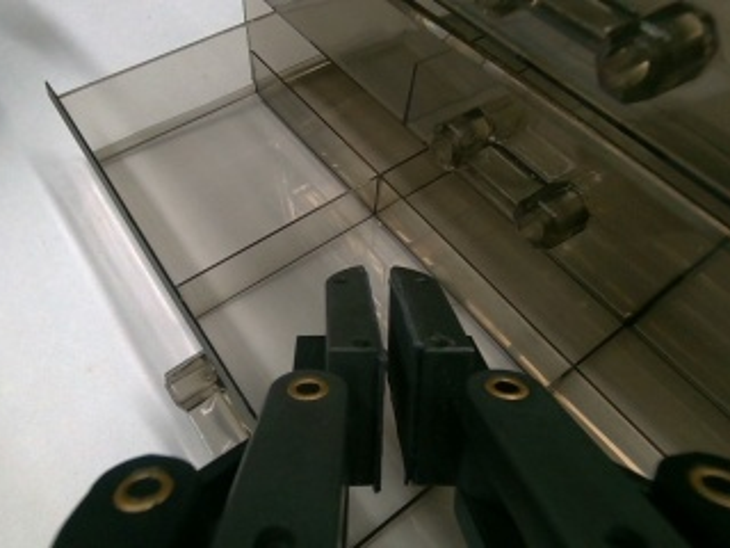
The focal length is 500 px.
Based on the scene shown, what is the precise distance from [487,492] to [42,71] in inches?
8.54

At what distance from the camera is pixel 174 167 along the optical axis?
0.539 ft

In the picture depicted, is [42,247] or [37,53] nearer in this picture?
[42,247]

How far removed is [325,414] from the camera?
0.204 ft

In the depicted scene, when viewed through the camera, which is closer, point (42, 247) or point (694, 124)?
point (694, 124)

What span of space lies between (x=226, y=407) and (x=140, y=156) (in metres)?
0.10

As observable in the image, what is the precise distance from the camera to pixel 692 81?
7.2cm

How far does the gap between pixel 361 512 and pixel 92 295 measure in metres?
0.09

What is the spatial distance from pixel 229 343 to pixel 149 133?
8.9cm

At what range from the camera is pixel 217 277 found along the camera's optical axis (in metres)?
0.14

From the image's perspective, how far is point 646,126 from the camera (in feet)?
0.26

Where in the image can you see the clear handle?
(195,380)

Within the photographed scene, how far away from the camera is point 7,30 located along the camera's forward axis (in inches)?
7.86

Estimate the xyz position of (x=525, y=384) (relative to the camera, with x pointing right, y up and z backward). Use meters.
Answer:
(0.022, -0.015, -0.069)

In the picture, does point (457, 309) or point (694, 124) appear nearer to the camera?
point (694, 124)

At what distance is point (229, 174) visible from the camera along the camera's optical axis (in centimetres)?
16.5

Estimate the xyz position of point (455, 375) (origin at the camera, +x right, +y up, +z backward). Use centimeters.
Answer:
(1.3, -1.5, -7.4)

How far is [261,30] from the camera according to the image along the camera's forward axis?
16.2 cm
